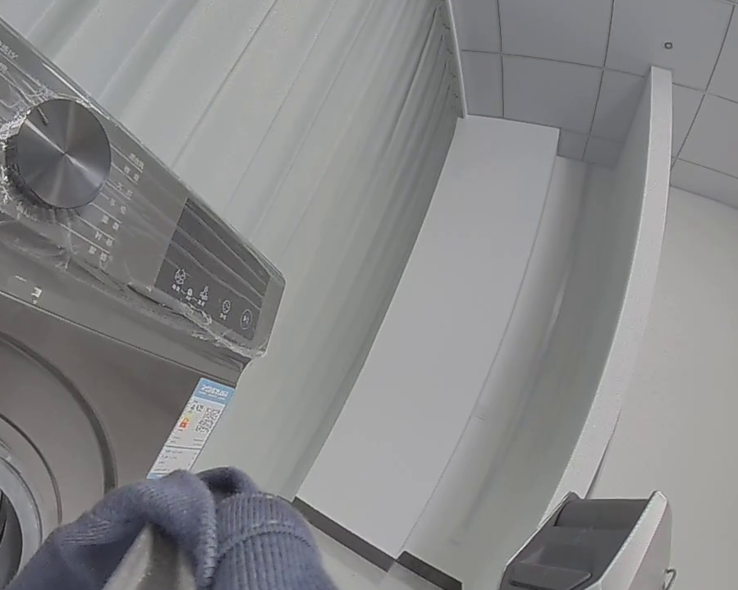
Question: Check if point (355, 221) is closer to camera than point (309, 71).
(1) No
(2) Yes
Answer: (1)

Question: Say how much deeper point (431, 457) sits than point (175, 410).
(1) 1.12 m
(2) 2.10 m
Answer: (2)

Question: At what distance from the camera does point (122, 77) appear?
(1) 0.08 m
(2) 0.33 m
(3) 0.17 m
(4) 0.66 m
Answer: (4)

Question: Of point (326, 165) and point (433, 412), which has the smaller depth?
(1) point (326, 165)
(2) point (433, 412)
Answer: (1)

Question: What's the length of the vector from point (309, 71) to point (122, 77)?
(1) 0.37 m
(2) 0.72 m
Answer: (2)

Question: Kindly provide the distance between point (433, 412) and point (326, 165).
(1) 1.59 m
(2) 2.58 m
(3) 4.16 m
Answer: (1)

